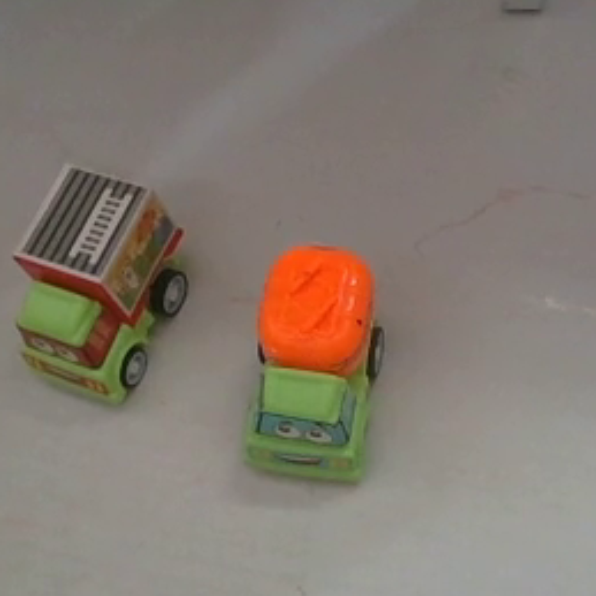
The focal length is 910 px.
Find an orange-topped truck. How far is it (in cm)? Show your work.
Location: (321, 341)
Opposite edges: (304, 477), (332, 249)
Size in the image = sqrt((332 - 304)^2 + (477 - 249)^2) = 230 px
Physical size ≈ 5.5 cm
Distance = focal length * physical size / size in the image = 910 * 5.5 / 230 = 21.8 cm
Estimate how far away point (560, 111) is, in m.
0.26
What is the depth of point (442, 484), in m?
0.22
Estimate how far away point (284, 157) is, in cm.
26.5
